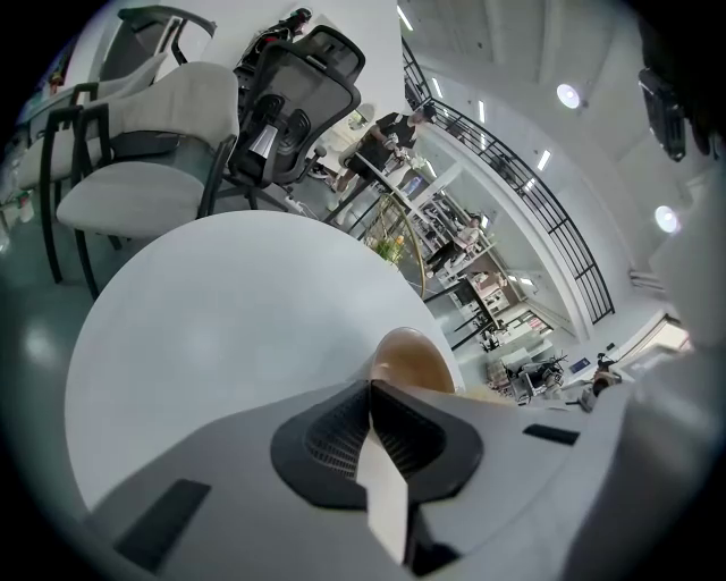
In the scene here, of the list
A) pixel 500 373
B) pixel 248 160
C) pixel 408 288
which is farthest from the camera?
pixel 500 373

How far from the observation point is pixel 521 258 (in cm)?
347.8

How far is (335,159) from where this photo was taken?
2680mm

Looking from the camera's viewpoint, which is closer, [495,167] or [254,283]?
[254,283]

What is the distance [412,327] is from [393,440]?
0.717 ft

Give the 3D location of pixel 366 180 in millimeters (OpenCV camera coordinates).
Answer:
(8, -1019, 1385)

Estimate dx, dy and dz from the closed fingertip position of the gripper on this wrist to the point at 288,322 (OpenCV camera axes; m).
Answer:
(-0.076, -0.027, 0.031)

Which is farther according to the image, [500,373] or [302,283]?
[500,373]

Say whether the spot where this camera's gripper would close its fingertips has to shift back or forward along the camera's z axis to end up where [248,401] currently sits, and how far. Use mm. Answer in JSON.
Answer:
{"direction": "back", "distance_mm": 21}

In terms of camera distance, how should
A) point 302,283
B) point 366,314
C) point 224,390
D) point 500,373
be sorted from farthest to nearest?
point 500,373, point 366,314, point 302,283, point 224,390

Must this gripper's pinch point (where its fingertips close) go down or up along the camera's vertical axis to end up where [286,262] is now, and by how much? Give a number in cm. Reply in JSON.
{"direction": "up", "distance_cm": 8.6}

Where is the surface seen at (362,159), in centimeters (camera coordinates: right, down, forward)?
(-3.2, -116.2, 126.0)

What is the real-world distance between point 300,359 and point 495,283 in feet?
7.355

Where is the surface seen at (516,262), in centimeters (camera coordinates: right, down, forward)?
(411.0, -83.4, 373.9)

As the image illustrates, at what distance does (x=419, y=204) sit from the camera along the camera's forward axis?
418.9 cm

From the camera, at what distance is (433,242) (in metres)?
3.992

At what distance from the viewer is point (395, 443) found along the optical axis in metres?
0.077

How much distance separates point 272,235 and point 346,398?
0.177 m

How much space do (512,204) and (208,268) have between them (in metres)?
4.866

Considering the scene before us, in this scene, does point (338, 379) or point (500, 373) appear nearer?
point (338, 379)

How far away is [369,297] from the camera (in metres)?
0.244

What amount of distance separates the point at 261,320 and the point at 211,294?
1.72 inches

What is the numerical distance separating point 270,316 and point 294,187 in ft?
7.218

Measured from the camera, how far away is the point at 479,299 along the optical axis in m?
1.555

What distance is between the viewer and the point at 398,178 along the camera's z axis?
1.169 metres

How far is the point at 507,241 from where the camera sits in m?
3.600

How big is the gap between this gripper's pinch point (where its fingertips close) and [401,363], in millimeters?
49
